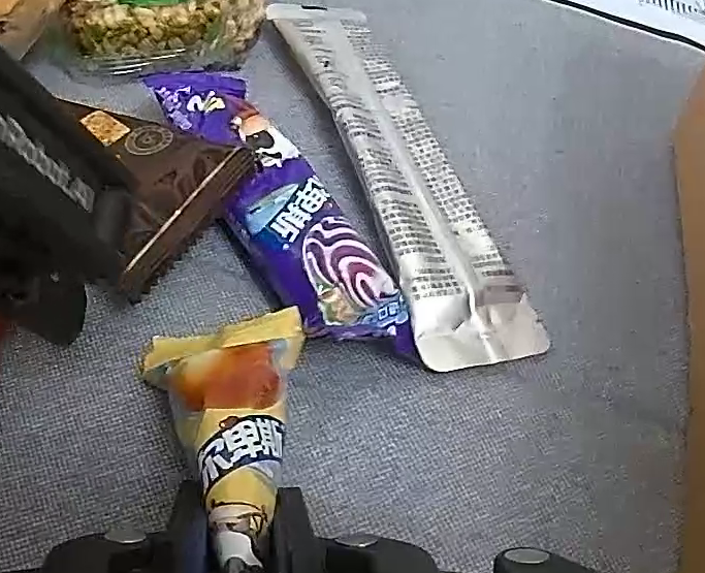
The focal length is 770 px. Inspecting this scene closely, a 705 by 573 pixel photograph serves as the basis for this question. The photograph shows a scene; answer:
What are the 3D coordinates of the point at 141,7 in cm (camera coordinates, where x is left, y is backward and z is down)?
(7.1, -25.1, -9.8)

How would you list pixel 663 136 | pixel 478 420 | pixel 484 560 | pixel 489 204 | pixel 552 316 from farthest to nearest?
pixel 663 136
pixel 489 204
pixel 552 316
pixel 478 420
pixel 484 560

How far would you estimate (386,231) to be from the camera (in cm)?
22.1

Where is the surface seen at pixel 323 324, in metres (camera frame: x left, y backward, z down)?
(0.007, -0.187, 0.009)

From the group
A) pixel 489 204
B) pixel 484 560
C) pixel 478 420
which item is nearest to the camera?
pixel 484 560

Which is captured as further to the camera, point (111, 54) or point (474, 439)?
point (111, 54)

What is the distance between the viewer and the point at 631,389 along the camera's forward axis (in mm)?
205

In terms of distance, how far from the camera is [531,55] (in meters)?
0.30

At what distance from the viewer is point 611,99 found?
28.8cm

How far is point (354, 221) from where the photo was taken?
0.749 feet

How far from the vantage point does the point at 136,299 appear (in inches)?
7.79

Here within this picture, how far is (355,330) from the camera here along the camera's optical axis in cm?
18.8

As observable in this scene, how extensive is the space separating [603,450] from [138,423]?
0.389ft

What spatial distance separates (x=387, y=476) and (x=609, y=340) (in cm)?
8.0

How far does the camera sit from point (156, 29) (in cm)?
24.9

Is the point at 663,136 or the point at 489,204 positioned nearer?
the point at 489,204

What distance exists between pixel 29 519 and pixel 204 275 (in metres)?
0.08

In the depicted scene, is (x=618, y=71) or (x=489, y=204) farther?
(x=618, y=71)

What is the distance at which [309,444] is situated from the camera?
0.597 feet

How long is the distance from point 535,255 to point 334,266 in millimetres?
70

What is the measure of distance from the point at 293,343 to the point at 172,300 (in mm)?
44

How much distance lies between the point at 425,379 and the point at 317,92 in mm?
110

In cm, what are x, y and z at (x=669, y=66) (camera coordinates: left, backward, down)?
(-14.2, -31.1, -9.7)
